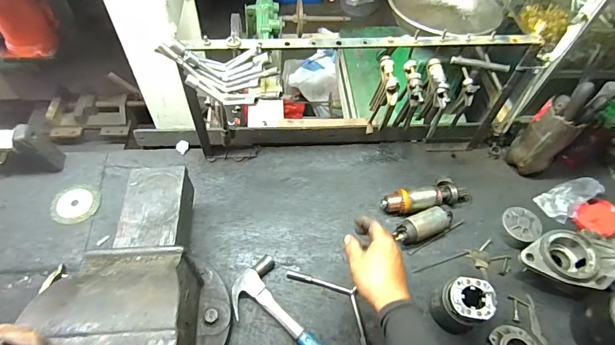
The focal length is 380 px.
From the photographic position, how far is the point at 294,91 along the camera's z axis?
1.864 metres

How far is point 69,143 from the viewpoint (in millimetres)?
1116

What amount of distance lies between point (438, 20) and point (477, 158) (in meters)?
0.344

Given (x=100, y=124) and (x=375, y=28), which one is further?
(x=375, y=28)

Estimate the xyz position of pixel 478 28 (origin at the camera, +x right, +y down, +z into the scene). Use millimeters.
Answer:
(399, -336, 883)

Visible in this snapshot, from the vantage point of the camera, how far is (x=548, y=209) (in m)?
0.849

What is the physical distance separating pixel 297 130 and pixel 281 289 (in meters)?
0.367

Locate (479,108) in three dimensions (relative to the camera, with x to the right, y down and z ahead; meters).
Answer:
(0.468, -0.175, 1.035)

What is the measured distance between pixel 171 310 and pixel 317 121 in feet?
2.304

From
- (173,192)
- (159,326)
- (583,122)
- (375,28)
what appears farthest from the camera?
(375,28)

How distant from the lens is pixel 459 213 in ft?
2.768

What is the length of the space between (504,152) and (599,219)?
23.9cm

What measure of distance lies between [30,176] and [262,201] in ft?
1.729

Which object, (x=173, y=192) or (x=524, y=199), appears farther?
(x=524, y=199)

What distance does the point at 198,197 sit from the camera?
842 millimetres

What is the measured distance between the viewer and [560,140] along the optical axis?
0.803 meters

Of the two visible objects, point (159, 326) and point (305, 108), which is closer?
point (159, 326)

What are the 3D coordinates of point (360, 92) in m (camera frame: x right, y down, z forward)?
(0.160, -0.240, 1.141)

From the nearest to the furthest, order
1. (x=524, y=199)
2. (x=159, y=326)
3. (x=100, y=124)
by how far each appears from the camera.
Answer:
(x=159, y=326) → (x=524, y=199) → (x=100, y=124)

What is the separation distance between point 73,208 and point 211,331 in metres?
0.414

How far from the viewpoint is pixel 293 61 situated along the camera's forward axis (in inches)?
75.54

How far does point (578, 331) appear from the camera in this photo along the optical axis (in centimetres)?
70.4

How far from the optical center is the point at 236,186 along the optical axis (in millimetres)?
871
